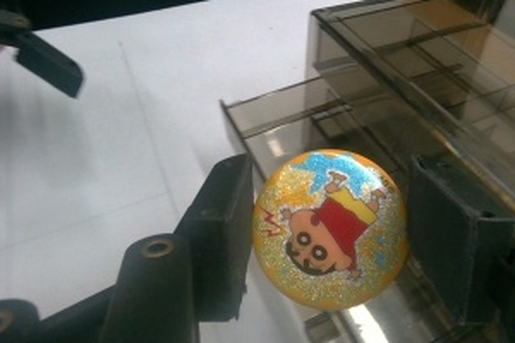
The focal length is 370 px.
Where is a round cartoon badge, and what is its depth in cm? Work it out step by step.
Pixel: (330, 239)
Edges: (329, 150), (329, 309)
Size in the image = 309 - 150 = 159 px
Physical size ≈ 3.7 cm
Depth = focal length · physical size / size in the image = 370 · 3.7 / 159 = 8.6 cm
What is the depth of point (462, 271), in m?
0.071
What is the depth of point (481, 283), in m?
0.071
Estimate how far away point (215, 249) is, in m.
0.071
